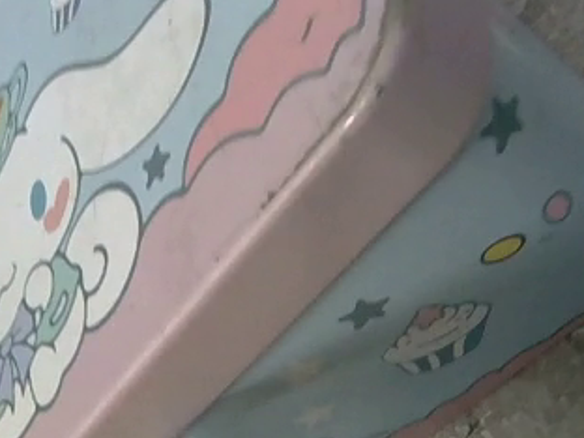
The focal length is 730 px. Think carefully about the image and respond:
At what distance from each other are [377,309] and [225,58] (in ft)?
0.118

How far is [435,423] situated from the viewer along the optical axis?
135mm

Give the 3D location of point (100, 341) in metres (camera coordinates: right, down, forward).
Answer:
(-0.026, 0.016, 0.095)

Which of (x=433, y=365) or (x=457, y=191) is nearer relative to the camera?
(x=457, y=191)

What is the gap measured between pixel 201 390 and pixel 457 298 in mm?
36

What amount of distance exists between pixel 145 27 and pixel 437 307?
56mm

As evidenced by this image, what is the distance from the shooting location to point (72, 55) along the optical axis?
0.400 ft

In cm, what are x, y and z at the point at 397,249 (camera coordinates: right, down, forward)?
(1.2, 0.4, 8.6)

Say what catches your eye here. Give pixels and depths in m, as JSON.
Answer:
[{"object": "cartoon tin", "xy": [154, 204], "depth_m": 0.092}]

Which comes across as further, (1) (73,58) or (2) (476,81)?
(1) (73,58)

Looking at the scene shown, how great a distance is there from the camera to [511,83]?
7.9 centimetres

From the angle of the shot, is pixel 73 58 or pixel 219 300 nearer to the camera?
pixel 219 300

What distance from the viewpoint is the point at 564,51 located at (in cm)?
14.6

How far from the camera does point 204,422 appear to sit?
9.9cm

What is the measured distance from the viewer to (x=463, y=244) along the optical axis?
3.54 inches

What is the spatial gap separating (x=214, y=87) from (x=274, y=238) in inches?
0.85

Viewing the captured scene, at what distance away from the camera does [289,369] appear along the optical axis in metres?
0.097

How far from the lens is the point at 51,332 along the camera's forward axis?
0.347 ft
